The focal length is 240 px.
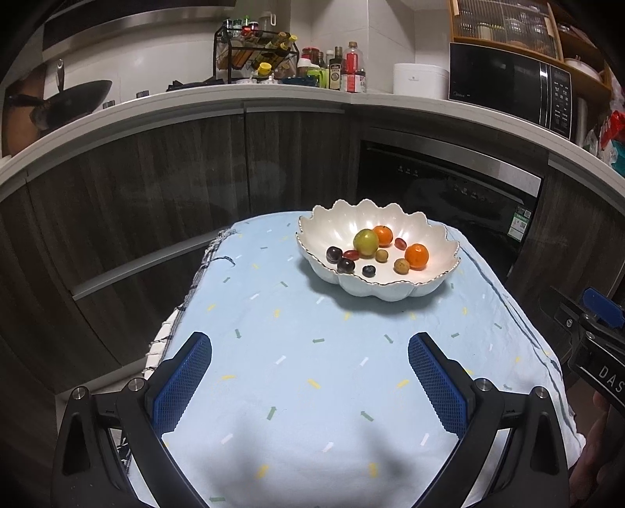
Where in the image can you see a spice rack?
(253, 54)

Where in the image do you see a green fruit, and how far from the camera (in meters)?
(366, 242), 0.411 meters

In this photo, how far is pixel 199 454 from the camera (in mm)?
158

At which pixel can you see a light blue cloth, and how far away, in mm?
(313,371), 253 mm

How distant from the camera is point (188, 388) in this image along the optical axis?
0.266ft

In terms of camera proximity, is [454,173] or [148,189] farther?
[454,173]

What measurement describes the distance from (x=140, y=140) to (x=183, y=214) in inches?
8.83

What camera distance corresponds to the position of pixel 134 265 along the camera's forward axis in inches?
20.04

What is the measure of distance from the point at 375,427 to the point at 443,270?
0.27m

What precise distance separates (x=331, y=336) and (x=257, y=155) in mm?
515

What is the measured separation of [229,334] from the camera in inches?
11.42

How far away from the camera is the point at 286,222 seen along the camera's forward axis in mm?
557

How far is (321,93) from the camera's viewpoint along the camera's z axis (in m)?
0.57

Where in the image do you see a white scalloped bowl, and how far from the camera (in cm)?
(434, 238), 42.0 cm

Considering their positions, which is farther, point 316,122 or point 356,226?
point 316,122

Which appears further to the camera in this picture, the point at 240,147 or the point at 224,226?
the point at 224,226

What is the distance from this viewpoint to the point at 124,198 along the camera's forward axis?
420 mm

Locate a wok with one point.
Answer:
[59, 105]

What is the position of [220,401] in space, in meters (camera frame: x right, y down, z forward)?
(-0.091, 0.141, 0.212)

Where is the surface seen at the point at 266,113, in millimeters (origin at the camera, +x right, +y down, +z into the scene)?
(-107, -406, 538)

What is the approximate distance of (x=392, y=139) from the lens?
63.0 centimetres

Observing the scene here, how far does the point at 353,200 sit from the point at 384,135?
28.8 centimetres
